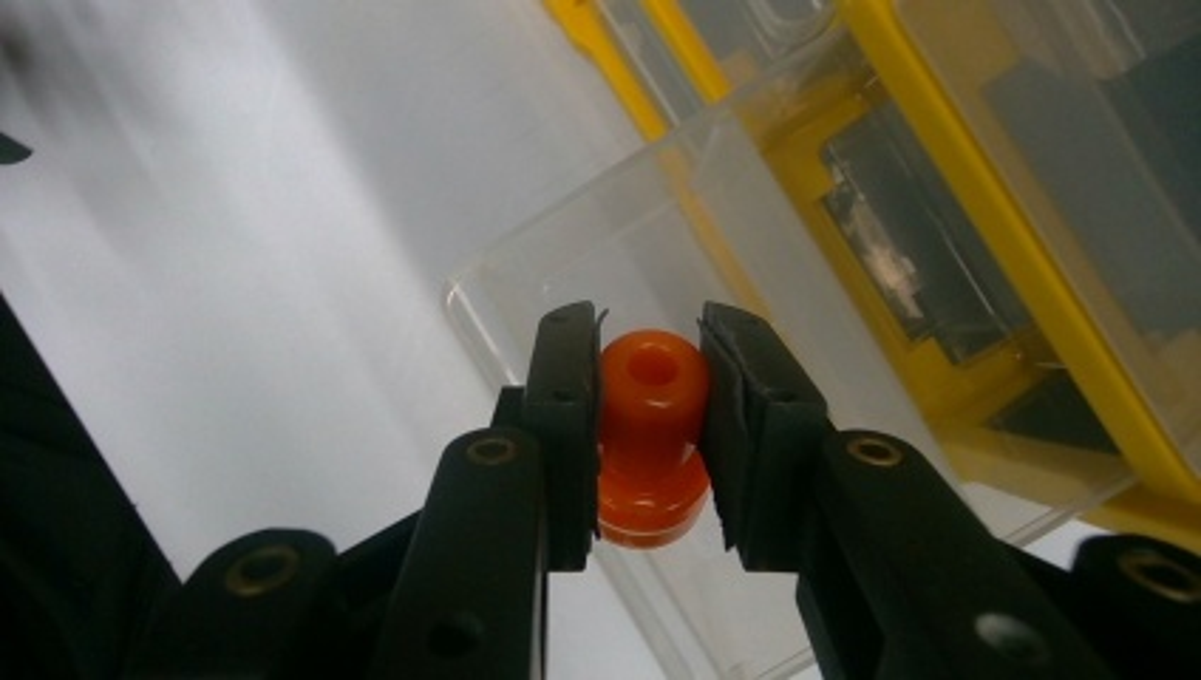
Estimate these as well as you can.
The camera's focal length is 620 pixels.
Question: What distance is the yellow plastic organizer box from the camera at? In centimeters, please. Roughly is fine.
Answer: 12

